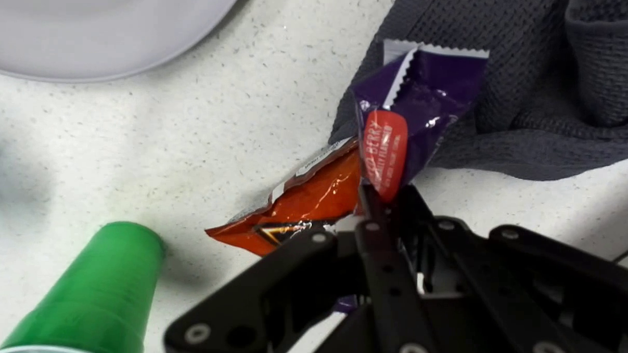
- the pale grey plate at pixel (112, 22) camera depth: 218 mm
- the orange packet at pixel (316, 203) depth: 243 mm
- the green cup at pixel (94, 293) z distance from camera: 254 mm
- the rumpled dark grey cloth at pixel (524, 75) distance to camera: 225 mm
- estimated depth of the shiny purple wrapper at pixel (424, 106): 139 mm
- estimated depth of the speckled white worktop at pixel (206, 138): 273 mm
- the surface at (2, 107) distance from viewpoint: 255 mm
